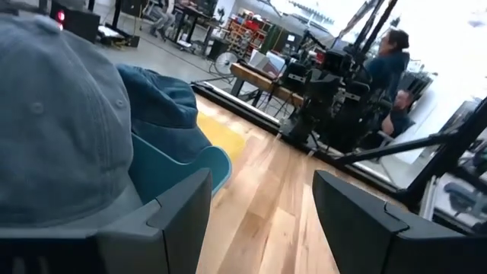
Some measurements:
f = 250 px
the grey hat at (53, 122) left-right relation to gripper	left
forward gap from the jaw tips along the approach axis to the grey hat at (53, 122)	6 cm
